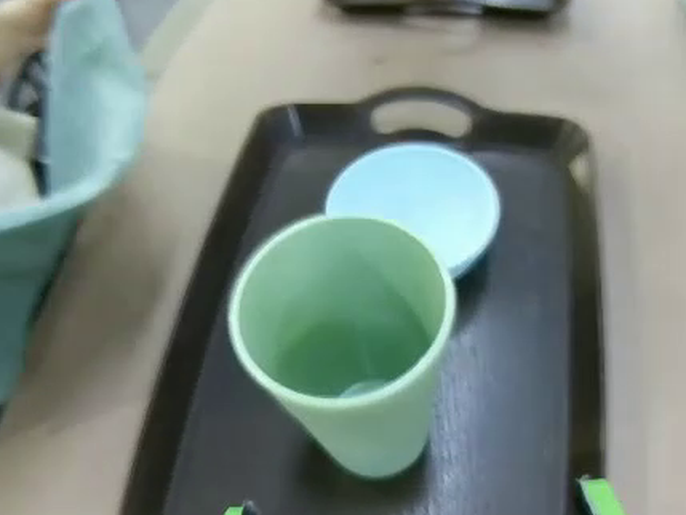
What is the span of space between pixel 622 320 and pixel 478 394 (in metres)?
0.12

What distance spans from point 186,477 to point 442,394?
6.85 inches

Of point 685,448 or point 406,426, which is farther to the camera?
point 685,448

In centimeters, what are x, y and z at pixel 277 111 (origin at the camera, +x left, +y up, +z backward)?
(5.9, 13.0, -49.9)

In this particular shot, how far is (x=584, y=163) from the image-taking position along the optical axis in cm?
43.5

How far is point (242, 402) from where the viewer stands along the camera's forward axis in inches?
14.51

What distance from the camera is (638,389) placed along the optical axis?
341 millimetres

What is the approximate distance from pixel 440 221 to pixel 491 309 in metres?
0.07

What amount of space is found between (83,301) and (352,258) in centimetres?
27.9

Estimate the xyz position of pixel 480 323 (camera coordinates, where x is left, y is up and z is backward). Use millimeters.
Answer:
(-92, -44, -379)

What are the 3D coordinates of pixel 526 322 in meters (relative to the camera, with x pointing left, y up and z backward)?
(-0.124, -0.043, -0.375)

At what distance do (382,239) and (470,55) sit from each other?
1.259ft

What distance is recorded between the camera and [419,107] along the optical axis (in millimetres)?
512

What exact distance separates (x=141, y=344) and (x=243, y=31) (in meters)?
0.39

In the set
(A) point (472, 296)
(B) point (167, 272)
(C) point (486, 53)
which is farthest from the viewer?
(C) point (486, 53)

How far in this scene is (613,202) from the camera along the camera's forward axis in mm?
431

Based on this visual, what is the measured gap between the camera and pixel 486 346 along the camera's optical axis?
36.8 cm

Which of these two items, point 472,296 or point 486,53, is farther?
point 486,53

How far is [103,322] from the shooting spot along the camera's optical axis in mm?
421

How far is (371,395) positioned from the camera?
0.19 metres

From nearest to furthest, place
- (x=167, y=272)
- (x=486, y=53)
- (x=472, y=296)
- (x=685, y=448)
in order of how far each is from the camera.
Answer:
(x=685, y=448), (x=472, y=296), (x=167, y=272), (x=486, y=53)

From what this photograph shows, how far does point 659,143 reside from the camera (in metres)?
0.46

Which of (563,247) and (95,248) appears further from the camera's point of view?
(95,248)
